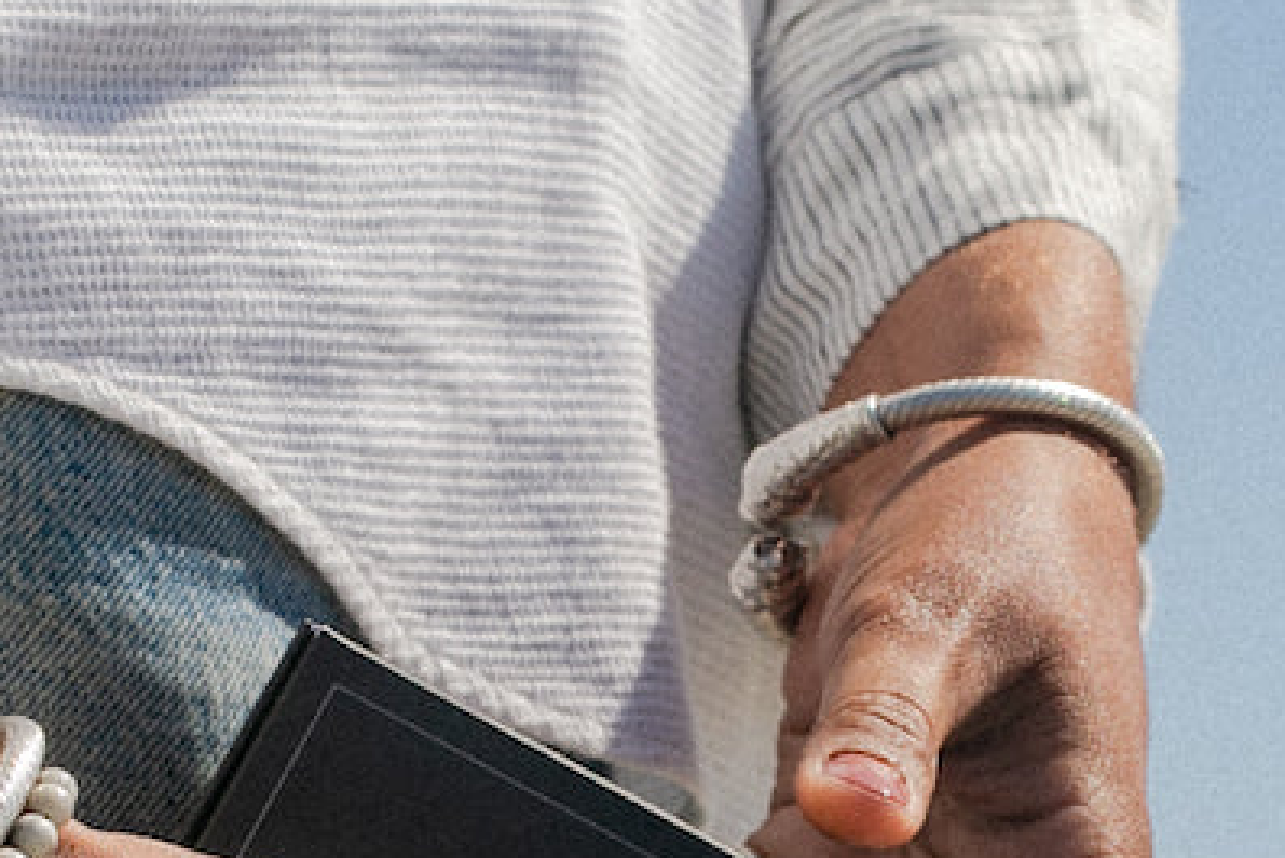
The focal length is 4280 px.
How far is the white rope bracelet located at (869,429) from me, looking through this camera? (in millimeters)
714 millimeters.
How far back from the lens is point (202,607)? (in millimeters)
628 millimeters.
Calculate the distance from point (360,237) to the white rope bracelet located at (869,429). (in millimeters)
96 millimeters.
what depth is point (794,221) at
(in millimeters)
756 millimeters.
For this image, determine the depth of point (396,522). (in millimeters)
651 millimeters.
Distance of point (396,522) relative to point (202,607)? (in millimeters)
36 millimeters.
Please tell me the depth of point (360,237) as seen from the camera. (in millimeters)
660 millimeters.
